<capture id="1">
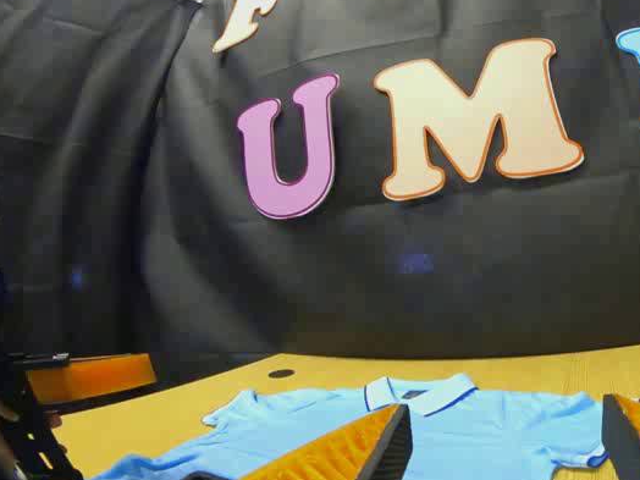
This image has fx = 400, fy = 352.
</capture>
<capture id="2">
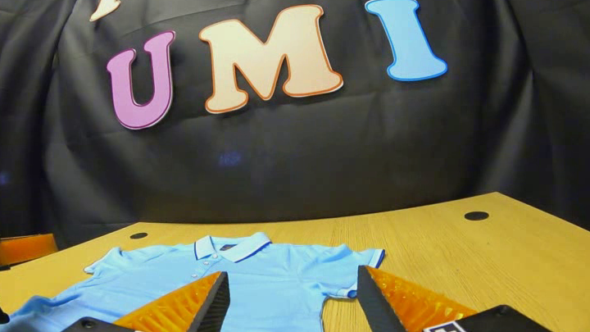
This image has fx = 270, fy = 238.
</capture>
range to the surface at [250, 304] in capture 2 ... 29.3 centimeters
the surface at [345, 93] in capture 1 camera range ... 74.9 centimeters
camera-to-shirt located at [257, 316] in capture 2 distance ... 26.6 centimeters
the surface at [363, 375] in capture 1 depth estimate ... 65.3 centimeters
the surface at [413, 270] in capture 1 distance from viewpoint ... 68.1 centimeters
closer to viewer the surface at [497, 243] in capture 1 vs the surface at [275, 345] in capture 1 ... The surface at [497, 243] in capture 1
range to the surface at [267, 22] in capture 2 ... 61.2 centimeters
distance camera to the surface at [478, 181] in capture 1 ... 60.5 centimeters
